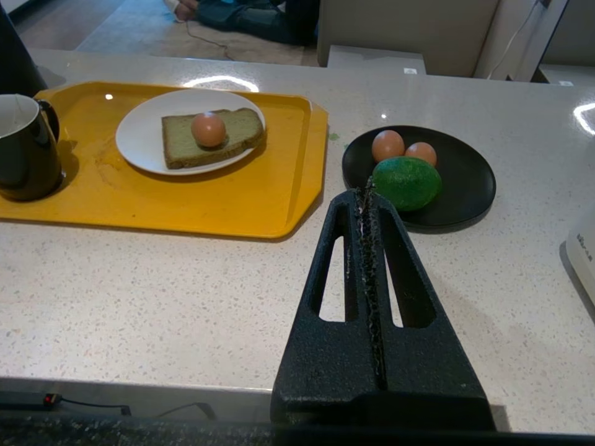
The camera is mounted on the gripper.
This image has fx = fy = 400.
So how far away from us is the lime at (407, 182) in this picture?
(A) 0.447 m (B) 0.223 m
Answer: A
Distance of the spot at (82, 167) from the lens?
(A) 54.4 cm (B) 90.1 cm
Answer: A
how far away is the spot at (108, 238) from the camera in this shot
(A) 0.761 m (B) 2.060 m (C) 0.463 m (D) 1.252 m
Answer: C
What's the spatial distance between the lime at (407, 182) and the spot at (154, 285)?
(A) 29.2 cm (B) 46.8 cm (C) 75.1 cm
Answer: A
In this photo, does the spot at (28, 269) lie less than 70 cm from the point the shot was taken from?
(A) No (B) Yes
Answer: B
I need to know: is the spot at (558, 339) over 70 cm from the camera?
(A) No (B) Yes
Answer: A
